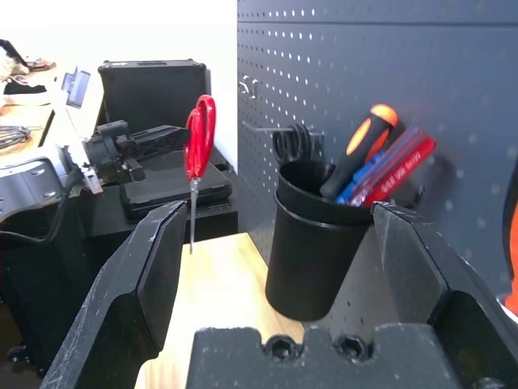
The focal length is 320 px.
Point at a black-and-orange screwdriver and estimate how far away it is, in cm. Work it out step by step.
Location: (367, 139)
Opposite edges: (347, 145), (369, 160)
Size in pixels = sqrt((369 - 347)**2 + (160 - 145)**2) = 27 px
Real size ~ 2.0 cm
Distance from the camera = focal length * real size / size in pixels = 320 * 2.0 / 27 = 23.7 cm
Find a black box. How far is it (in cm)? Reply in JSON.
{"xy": [148, 93], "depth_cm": 137.9}
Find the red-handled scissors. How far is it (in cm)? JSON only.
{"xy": [197, 151], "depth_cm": 32.8}
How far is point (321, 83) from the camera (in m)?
0.35
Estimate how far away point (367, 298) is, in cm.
33.4
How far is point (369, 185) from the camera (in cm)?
23.0
